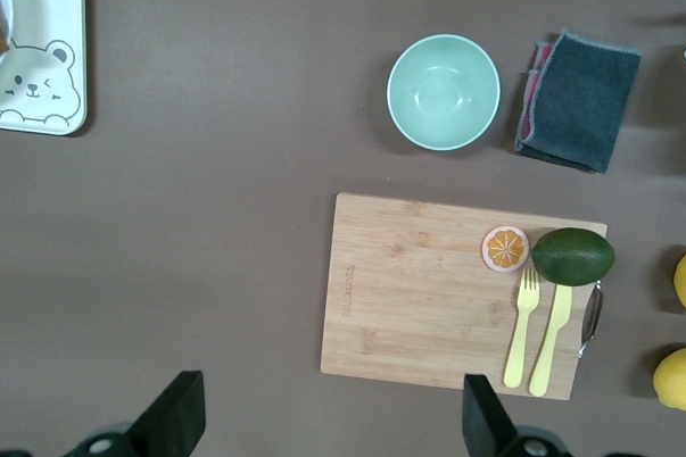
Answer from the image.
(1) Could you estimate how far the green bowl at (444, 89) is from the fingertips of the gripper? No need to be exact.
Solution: Close to 42 centimeters.
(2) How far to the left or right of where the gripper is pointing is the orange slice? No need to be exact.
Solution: From here, 18 centimeters to the right.
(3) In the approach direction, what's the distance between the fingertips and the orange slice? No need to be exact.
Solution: The orange slice: 37 centimeters.
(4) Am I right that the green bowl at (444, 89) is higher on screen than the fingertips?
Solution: Yes.
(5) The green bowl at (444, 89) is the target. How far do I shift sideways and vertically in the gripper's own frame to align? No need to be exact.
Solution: Shift 10 centimeters to the right and 17 centimeters up.
